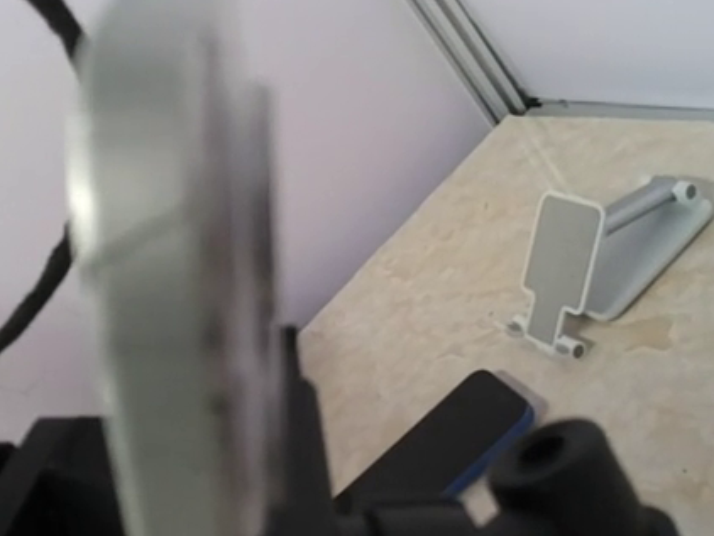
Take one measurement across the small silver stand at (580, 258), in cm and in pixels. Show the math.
Real span: about 14.1 cm
Opposite edges: (510, 332), (657, 178)
Span in pixels = sqrt((657 - 510)^2 + (332 - 178)^2) = 213 px
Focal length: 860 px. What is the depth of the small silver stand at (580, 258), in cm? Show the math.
Depth = focal length * real span / span in pixels = 860 * 14.1 / 213 = 56.9 cm
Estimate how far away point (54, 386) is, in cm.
74.6
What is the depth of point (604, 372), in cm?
48.3
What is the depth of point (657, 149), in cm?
59.0
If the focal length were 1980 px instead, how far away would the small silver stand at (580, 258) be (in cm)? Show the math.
Depth = focal length * real span / span in pixels = 1980 * 14.1 / 213 = 131.1 cm
